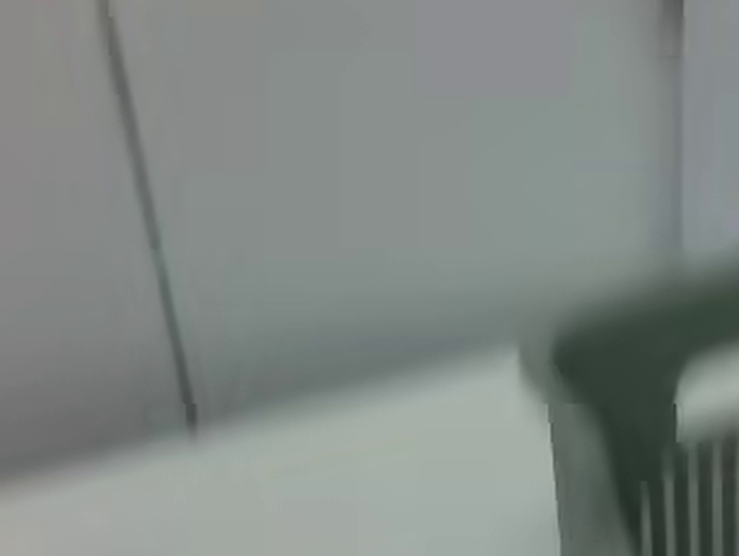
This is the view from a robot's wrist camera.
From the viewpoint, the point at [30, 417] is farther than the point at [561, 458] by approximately 40.9 centimetres.
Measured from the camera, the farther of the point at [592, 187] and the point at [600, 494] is the point at [592, 187].
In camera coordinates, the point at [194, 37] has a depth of 73.4 centimetres.
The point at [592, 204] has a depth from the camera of 83.2 centimetres.
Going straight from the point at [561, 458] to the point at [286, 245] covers 41.4 centimetres.
